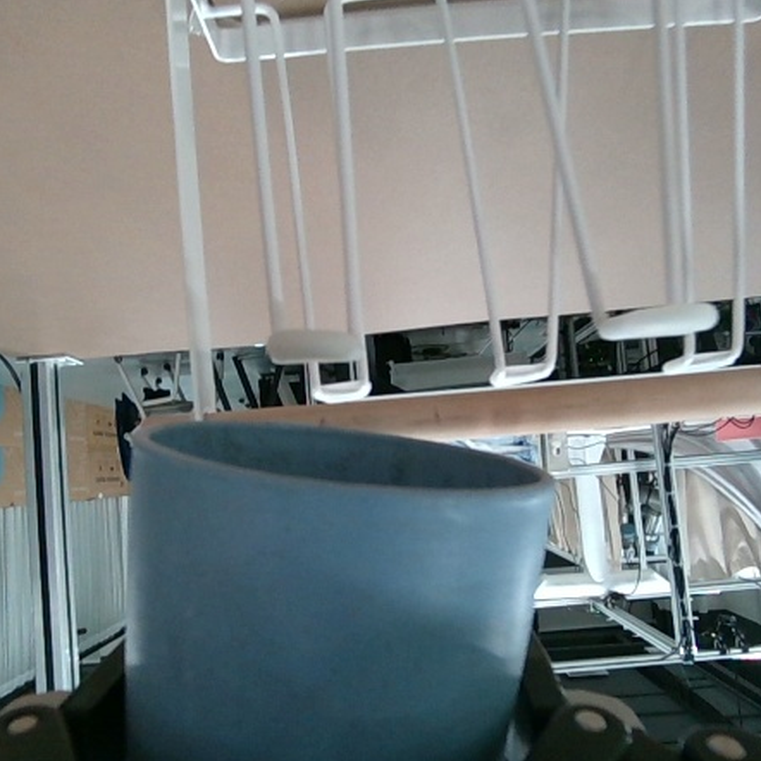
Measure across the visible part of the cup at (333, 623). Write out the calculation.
True size ≈ 6.5 cm
Edges: (128, 618), (531, 629)
Size in the image = √((531 - 128)² + (629 - 618)²) = 403 px
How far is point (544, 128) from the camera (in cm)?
37.6
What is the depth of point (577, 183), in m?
0.457
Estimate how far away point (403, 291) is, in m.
0.695
